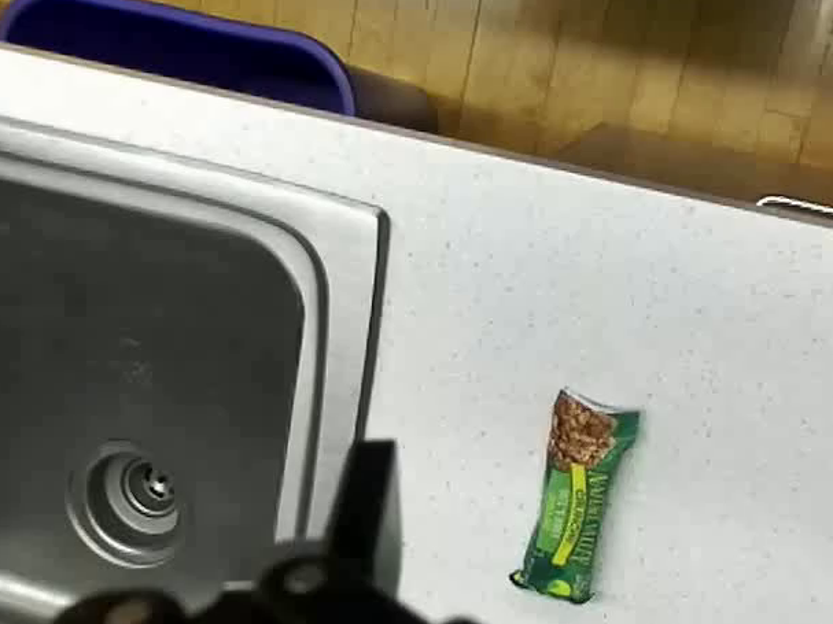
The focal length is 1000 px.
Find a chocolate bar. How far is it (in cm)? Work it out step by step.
Position in the image: (575, 501)
Opposite edges: (546, 596), (599, 404)
Apparent size = √((599 - 546)² + (596 - 404)²) = 199 px
Real size ≈ 12.4 cm
Depth = focal length · real size / apparent size = 1000 · 12.4 / 199 = 62.3 cm
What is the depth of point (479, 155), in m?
0.568
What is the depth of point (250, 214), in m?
0.604
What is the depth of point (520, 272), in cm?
58.1
